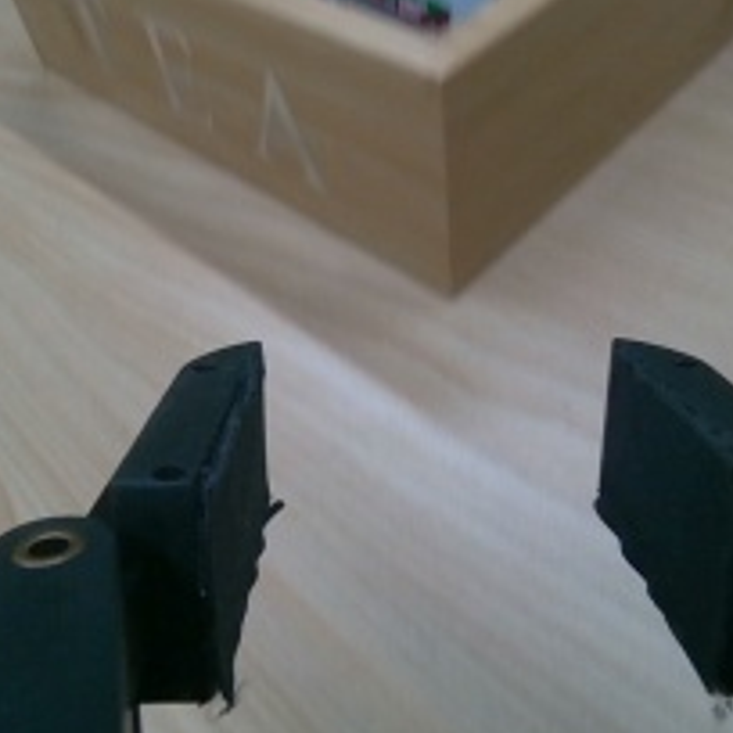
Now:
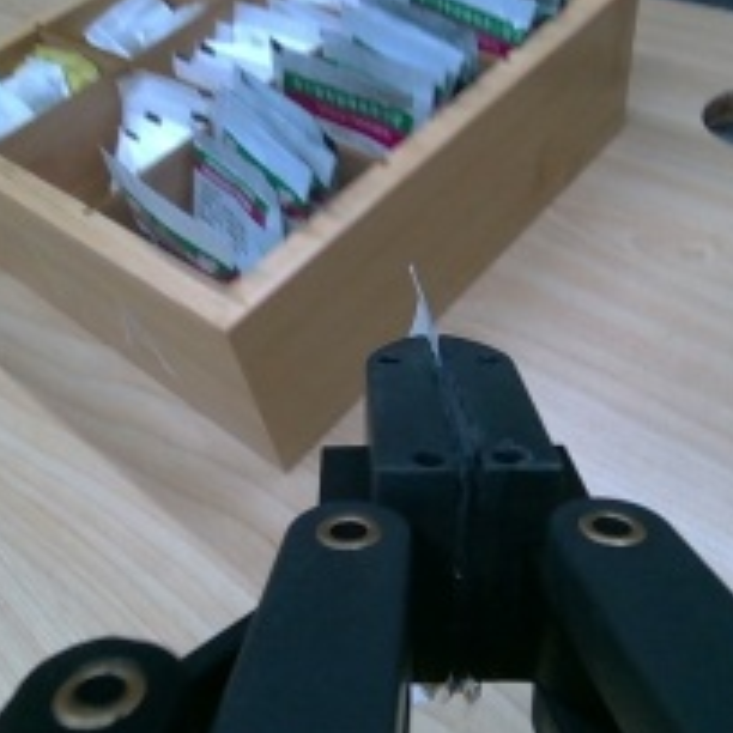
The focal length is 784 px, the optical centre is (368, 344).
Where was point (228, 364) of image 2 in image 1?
[425, 135]
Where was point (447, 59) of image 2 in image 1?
out of view
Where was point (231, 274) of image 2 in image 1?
[442, 19]
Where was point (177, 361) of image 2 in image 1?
[334, 159]
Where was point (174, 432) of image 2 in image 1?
[311, 257]
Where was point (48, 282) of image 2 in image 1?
[160, 93]
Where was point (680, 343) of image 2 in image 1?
out of view
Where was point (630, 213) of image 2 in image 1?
out of view
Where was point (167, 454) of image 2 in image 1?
[305, 279]
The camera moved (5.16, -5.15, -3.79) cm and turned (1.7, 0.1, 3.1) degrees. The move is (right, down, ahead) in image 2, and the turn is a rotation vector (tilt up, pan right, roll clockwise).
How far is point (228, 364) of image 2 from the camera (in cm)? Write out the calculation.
Same point in image 1: (425, 135)
Lens distortion: small
With the camera's turn undone = (425, 135) rotated by (-1.7, -0.1, -3.1) degrees = (413, 157)
Shift in y = 157 − 364 = -207 px
Pixels from centre = 157 − 344 = -187 px
Depth = (focal length × move down − pixels from centre × move ahead) / shift = (784 × (-5.15) − (-187) × (-3.79)) / (-207) = (-4037.6 − 708.73) / (-207) = -4746.33 / (-207) = 22.9 cm
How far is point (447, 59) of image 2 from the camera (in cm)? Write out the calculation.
Same point in image 1: out of view, so can't triangulate
Estimated depth ≈ 26.4 cm
